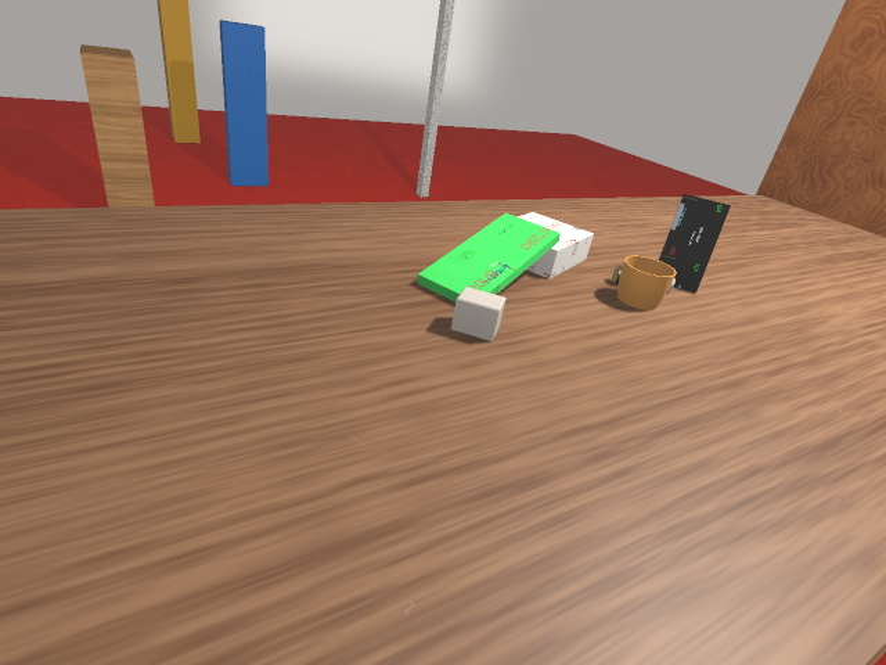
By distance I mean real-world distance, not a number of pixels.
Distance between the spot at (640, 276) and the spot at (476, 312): 196 millimetres
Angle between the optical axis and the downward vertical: 60°
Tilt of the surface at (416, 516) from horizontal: 0°
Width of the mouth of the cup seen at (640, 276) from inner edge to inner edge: 49 millimetres
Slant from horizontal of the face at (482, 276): 14°
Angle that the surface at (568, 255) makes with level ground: 89°
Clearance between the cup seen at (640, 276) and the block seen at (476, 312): 162 millimetres
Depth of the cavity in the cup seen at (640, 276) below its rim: 37 millimetres
